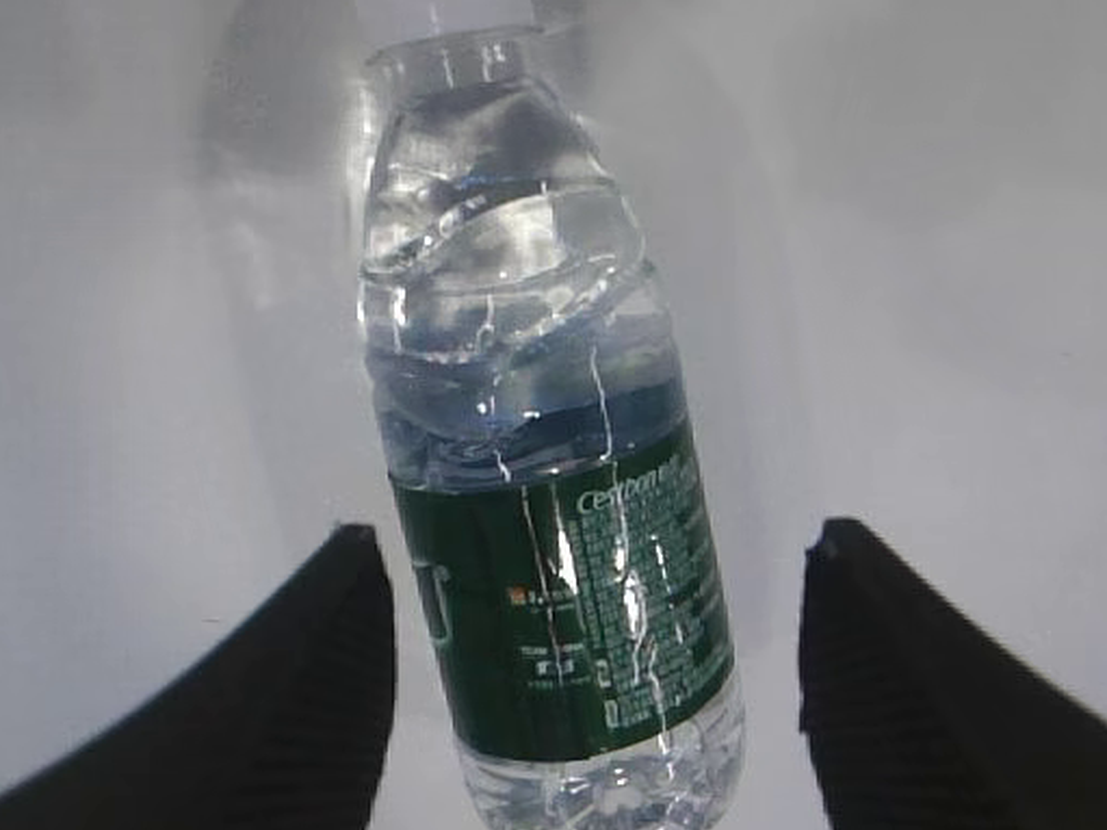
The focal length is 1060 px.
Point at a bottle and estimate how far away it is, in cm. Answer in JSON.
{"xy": [547, 523], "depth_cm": 18.6}
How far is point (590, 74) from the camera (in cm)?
23.1
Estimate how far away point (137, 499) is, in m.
0.227
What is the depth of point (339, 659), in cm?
9.4
